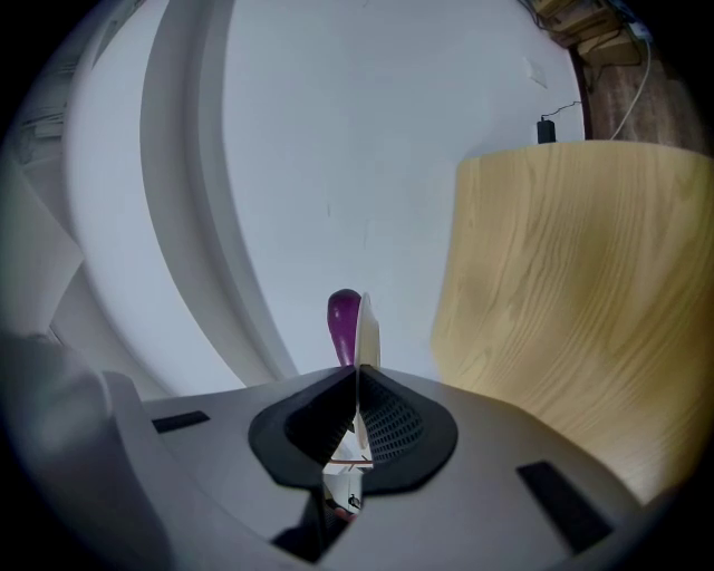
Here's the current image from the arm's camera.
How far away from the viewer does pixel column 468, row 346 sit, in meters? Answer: 0.353 meters, roughly.
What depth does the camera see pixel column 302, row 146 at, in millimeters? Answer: The camera is 331 millimeters from pixel column 302, row 146.
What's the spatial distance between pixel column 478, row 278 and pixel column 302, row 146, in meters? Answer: Around 0.506 meters, point to point.
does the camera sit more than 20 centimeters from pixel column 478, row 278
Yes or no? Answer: yes
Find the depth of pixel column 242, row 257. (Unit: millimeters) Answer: 474 millimeters or so.
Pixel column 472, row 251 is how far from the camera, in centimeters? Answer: It's 33.1 centimeters away.
